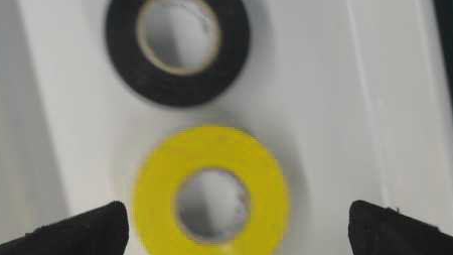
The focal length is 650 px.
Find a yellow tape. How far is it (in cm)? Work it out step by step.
Pixel: (211, 204)
Opposite edges: (133, 205), (288, 205)
Apparent size = 288 - 133 = 155 px
Actual size ≈ 7.2 cm
Depth = focal length * actual size / apparent size = 650 * 7.2 / 155 = 30.2 cm
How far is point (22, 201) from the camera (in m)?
0.30
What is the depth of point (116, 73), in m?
0.31
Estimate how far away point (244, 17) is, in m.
0.30
